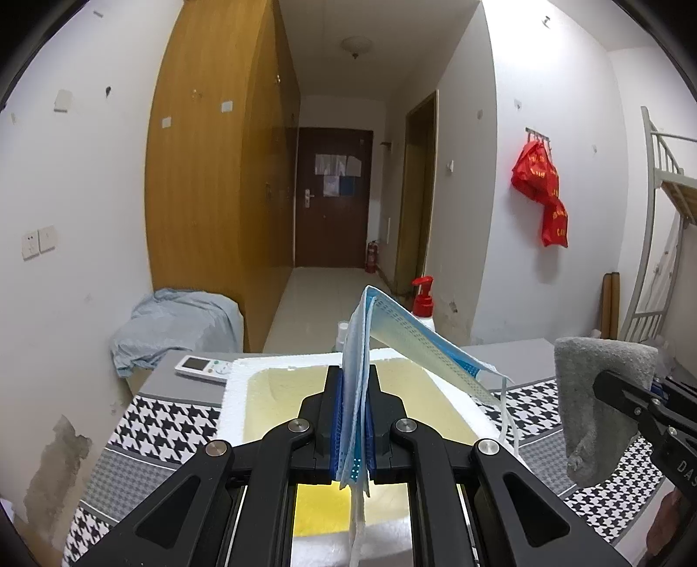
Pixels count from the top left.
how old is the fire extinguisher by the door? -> Can't tell from the photo.
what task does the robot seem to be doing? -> Moving a face mask, probably into or out of the foam box.
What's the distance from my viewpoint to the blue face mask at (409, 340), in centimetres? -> roughly 12.5 cm
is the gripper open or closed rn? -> Closed, or nearly so.
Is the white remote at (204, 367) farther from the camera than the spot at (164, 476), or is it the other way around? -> the white remote at (204, 367)
